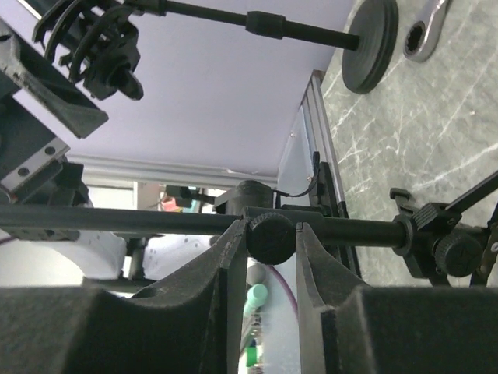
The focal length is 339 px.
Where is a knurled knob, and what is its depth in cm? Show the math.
Location: (271, 240)
Edges: (271, 213), (271, 265)
Apparent size = 265 − 213 = 52 px
Physical size ≈ 2.2 cm
Depth = focal length × physical size ÷ apparent size = 339 × 2.2 ÷ 52 = 14.3 cm
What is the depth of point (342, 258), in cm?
39.7
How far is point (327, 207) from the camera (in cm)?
44.9
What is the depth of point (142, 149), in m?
0.732
